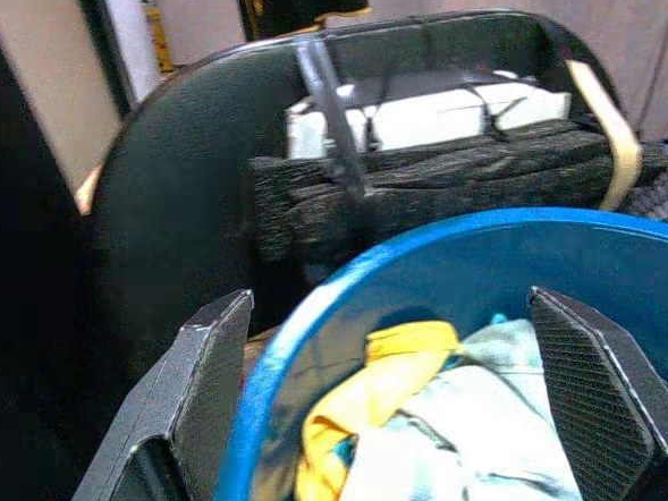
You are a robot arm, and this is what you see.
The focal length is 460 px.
Looking through the camera, the point at <501, 128> is about 28.0 cm away.
Between the point at <375, 449> and the point at <194, 162>, the one that lies farther from the camera is the point at <194, 162>.
The scene depth at the point at <104, 217> is 27.1 cm.
The estimated depth of the point at <305, 444> from the camera is 22.7 cm.
